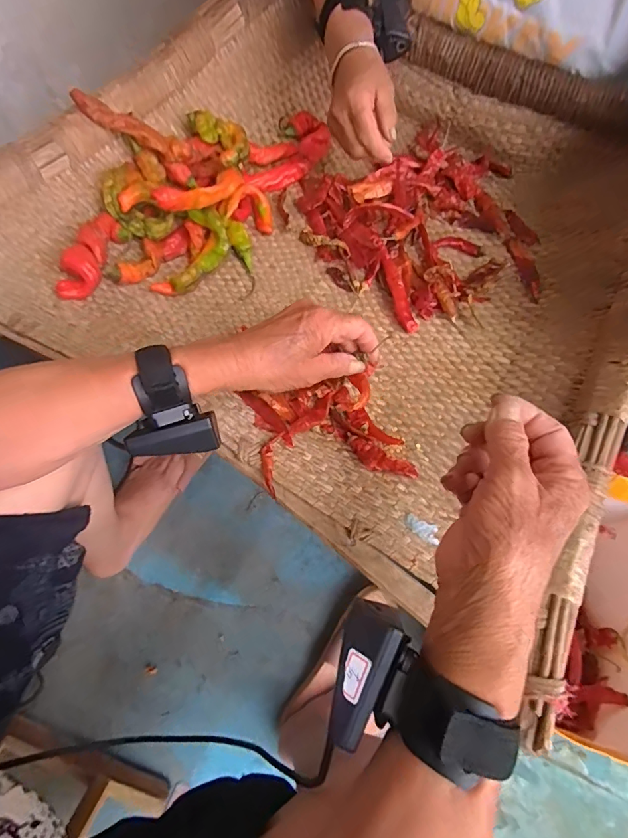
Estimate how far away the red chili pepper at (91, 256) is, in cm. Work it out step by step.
Edges: (103, 212), (67, 300)
True span ≈ 9.4 cm
Span in the image = √((103 − 67)² + (300 − 212)²) = 95 px
Focal length ≈ 450 px
Depth = focal length × true span / span in the image = 450 × 9.4 / 95 = 44.5 cm
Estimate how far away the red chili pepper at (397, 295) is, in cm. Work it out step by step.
Edges: (382, 247), (411, 333)
True span ≈ 9.8 cm
Span in the image = √((411 − 382)² + (333 − 247)²) = 91 px
Depth = focal length × true span / span in the image = 450 × 9.8 / 91 = 48.5 cm
